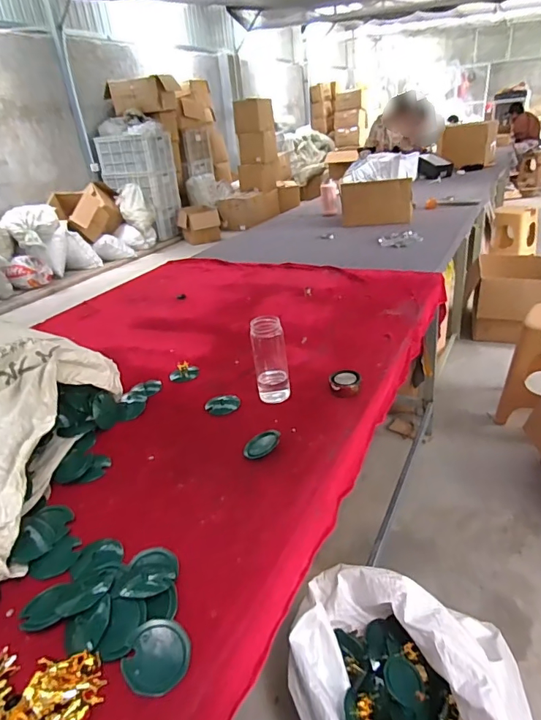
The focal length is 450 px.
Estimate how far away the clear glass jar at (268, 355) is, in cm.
99.1
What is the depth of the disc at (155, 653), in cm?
52.9
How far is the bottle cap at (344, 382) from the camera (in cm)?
98.5
